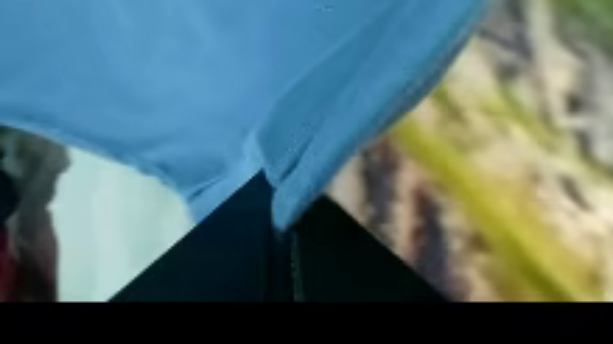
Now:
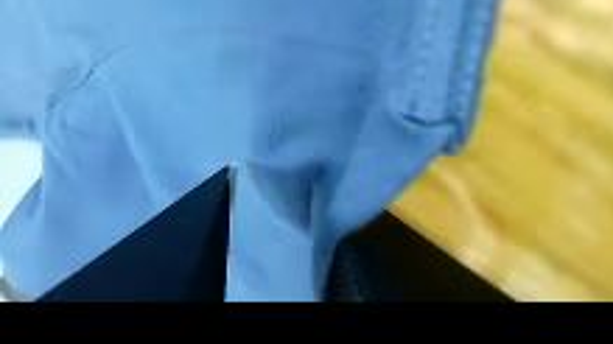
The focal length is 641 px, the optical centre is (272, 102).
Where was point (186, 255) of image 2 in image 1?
on the gripper
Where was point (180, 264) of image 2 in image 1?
on the gripper
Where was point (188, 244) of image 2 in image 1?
on the gripper
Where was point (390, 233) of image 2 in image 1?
on the gripper
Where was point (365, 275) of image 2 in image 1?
on the gripper
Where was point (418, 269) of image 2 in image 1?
on the gripper
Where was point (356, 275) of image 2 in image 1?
on the gripper
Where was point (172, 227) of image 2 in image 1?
on the gripper
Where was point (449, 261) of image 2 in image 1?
on the gripper
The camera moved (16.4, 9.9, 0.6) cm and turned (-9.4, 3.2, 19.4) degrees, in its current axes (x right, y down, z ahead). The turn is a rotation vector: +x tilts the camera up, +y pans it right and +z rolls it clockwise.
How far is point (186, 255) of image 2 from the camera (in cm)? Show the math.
Same point in image 1: it moves with the camera, so can't triangulate
Estimated depth ≈ 11.5 cm
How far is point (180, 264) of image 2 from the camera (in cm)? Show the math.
Same point in image 1: it moves with the camera, so can't triangulate
Estimated depth ≈ 11.2 cm
